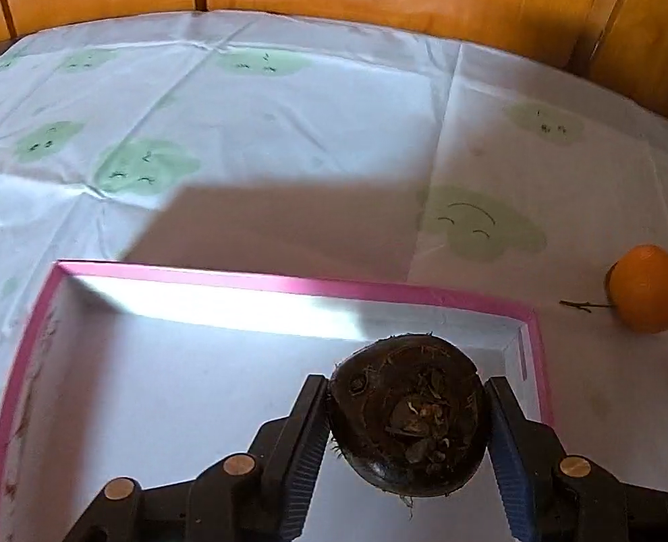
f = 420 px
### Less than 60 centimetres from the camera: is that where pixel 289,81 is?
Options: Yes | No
Yes

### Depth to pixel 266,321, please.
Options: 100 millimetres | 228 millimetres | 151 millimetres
151 millimetres

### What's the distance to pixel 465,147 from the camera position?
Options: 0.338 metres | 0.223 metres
0.223 metres

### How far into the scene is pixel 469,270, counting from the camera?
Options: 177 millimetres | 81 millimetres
177 millimetres

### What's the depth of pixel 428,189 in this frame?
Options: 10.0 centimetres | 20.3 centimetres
20.3 centimetres

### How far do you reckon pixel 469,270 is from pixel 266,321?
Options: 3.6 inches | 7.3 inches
3.6 inches

